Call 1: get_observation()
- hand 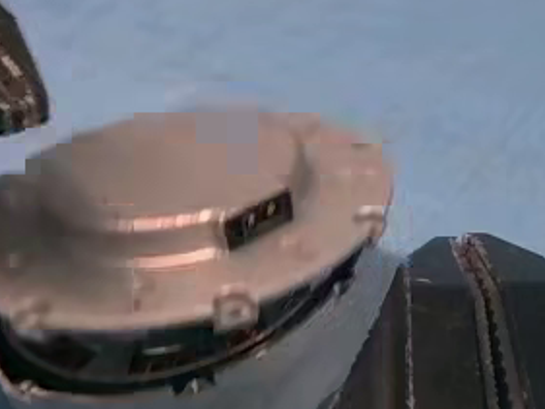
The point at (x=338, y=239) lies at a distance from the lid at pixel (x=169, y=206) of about 3.4 centimetres.
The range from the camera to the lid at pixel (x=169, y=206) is 15.8 centimetres.
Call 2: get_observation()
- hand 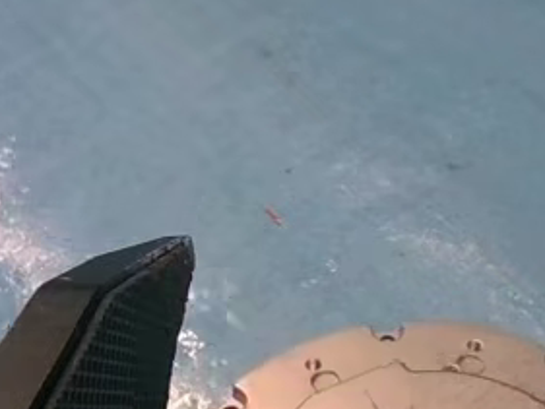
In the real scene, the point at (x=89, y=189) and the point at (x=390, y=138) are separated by 10.4 centimetres, point to point.
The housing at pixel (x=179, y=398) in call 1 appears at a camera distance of 15.1 centimetres.
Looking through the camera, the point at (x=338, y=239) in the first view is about 15.4 centimetres away.
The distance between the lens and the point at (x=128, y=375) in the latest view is 8.4 centimetres.
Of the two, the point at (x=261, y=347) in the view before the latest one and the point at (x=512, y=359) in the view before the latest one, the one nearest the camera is the point at (x=512, y=359) in the view before the latest one.
